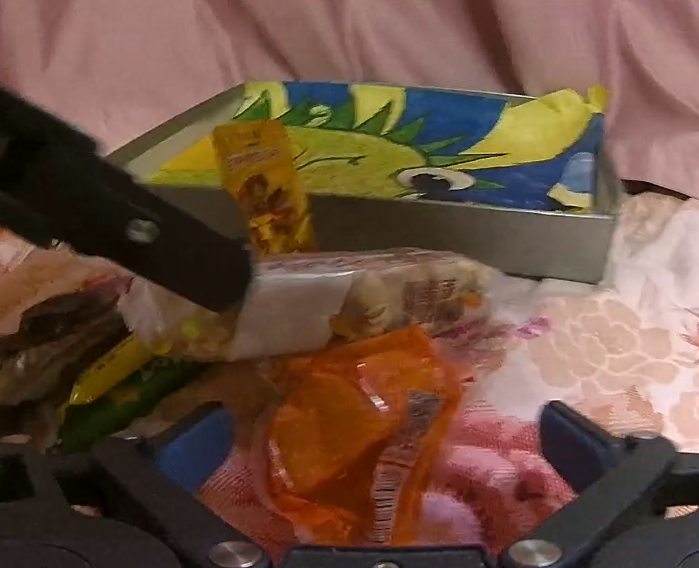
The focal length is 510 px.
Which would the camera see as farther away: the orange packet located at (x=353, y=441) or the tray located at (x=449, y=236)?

I think the tray.

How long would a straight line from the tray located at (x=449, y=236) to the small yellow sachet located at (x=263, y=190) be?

Best guess: 9.4 cm.

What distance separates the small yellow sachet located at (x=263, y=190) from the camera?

The depth is 21.7 cm.

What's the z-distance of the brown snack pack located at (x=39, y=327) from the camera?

20.1 cm or so.

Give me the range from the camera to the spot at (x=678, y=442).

Approximately 15.0 cm.

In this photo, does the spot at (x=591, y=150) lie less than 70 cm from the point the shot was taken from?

Yes

